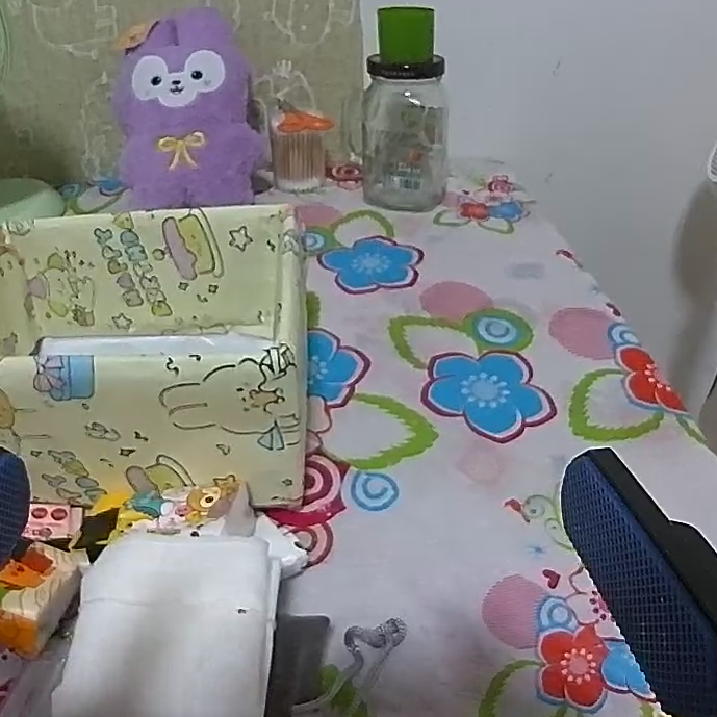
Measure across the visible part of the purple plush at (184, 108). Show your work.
Real size ≈ 13.4 cm
Edge pixels: (115, 116), (252, 102)
Size in the image = √((252 - 115)² + (116 - 102)²) = 138 px
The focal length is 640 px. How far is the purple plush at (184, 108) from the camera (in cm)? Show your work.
Depth = focal length × real size / size in the image = 640 × 13.4 / 138 = 62.1 cm
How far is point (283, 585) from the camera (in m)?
0.262
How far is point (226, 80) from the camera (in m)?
0.593
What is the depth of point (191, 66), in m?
0.589
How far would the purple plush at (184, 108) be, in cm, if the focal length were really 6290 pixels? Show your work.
Depth = focal length × real size / size in the image = 6290 × 13.4 / 138 = 610.8 cm
